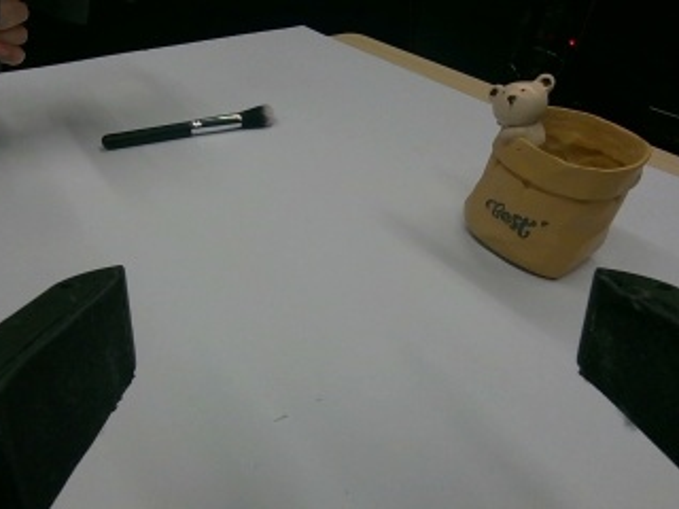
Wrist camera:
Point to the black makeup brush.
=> <185, 128>
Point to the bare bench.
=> Can't see any bare bench
